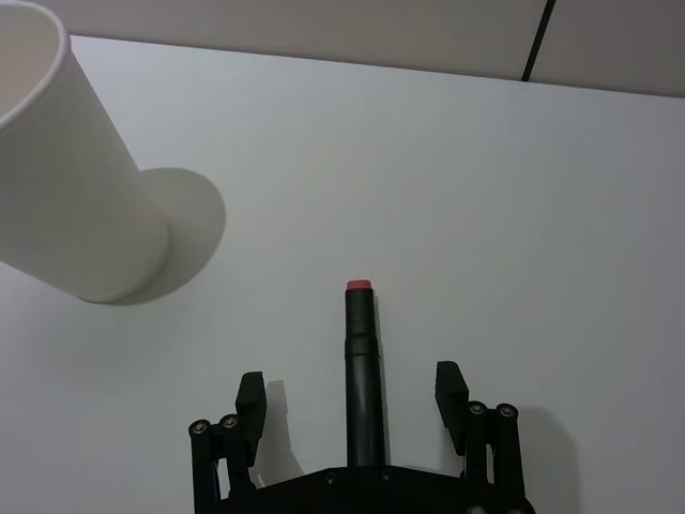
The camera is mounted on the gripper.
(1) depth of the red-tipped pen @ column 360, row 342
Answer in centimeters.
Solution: 19.1 cm
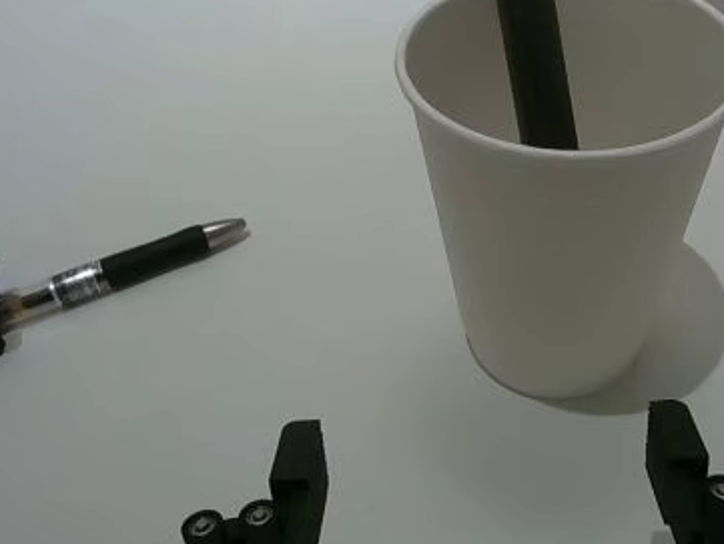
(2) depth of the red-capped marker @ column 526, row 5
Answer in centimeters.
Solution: 20.0 cm
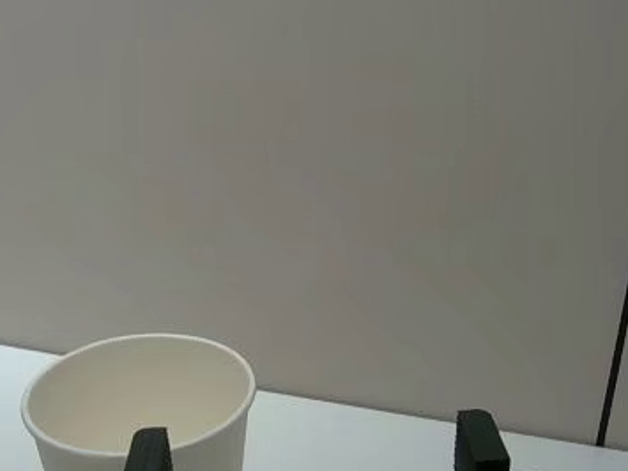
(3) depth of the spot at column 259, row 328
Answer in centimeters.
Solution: 47.9 cm
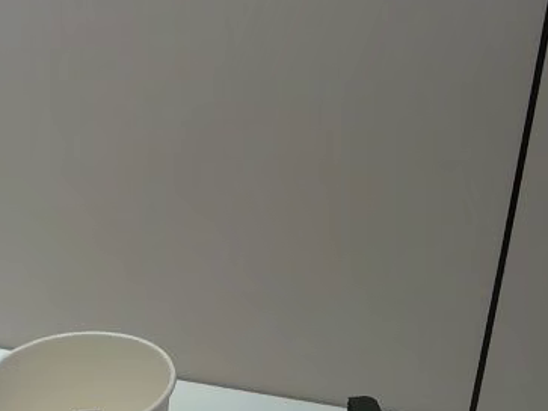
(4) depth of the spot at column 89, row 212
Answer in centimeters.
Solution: 45.3 cm
